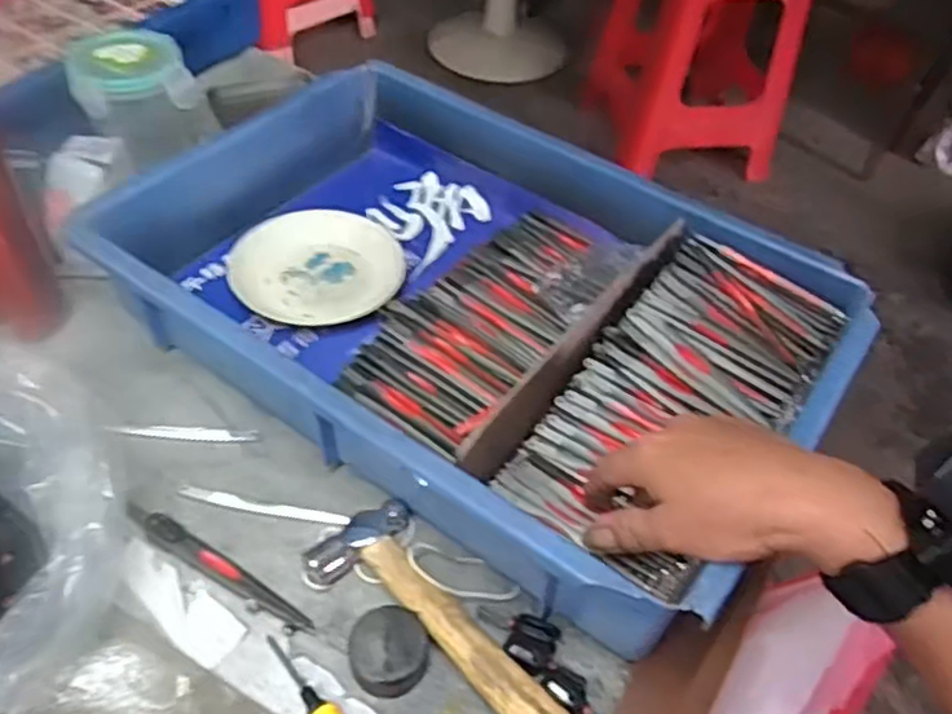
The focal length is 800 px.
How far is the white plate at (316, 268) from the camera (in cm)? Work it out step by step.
Opposite edges: (225, 268), (407, 268)
Real span ≈ 13.0 cm
Apparent span = 407 − 225 = 182 px
Depth = focal length × real span / apparent span = 800 × 13.0 / 182 = 57.1 cm
